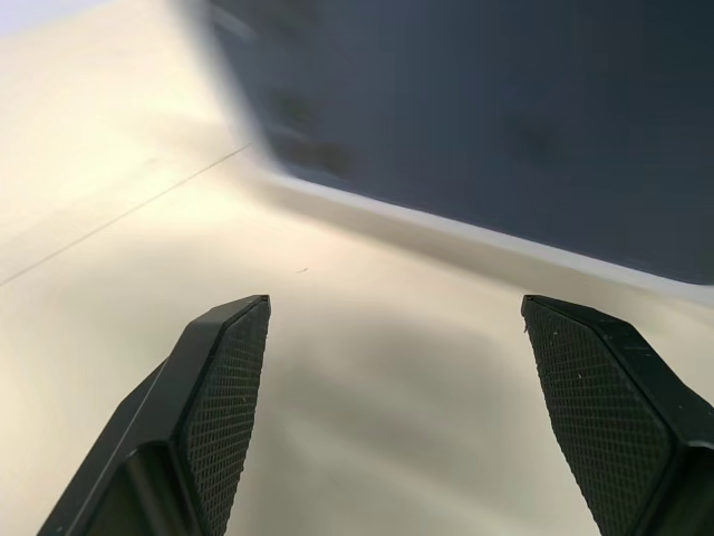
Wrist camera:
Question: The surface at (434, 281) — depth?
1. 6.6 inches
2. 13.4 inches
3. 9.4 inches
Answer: 1

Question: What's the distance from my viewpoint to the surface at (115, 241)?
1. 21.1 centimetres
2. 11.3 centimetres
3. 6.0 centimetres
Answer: 1

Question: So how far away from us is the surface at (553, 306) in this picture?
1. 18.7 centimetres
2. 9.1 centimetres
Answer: 2

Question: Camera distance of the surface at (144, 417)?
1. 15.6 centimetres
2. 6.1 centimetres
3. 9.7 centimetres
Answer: 2

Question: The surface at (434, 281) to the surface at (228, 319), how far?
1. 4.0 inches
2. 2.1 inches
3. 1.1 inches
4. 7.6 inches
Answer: 1

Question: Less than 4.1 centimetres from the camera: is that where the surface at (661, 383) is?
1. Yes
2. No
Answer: 2

